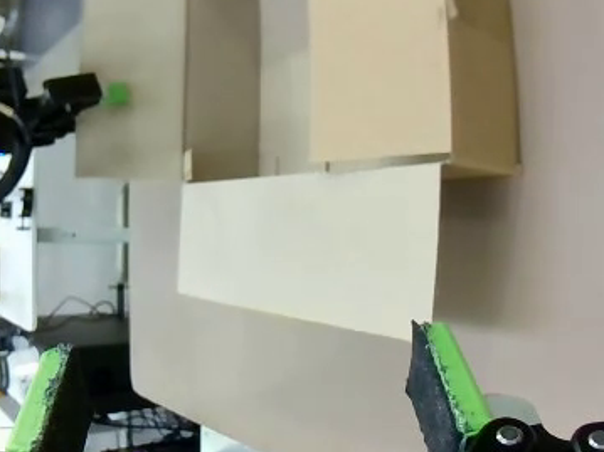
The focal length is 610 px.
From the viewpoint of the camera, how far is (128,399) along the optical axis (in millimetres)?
1956

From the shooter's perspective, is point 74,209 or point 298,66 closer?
point 298,66

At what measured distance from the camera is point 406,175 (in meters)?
0.431

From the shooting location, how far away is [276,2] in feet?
2.300

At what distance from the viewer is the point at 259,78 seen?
72.2 cm

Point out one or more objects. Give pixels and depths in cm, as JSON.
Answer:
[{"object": "box", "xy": [339, 46], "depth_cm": 47.5}]

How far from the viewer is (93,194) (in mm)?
3205

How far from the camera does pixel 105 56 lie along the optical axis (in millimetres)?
646

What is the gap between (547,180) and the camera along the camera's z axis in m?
0.456

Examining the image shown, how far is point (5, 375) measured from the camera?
1.782 meters

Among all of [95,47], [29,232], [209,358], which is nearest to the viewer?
[95,47]

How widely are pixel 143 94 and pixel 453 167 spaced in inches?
14.73

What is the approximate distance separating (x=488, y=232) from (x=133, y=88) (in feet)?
1.340

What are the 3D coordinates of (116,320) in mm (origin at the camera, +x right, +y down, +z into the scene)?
(-721, 375, 2318)

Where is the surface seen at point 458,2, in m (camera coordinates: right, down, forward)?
(0.117, -0.160, 0.416)

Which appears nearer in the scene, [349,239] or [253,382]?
[349,239]

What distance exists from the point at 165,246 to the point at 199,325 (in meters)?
0.148

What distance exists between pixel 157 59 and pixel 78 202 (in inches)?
115.60
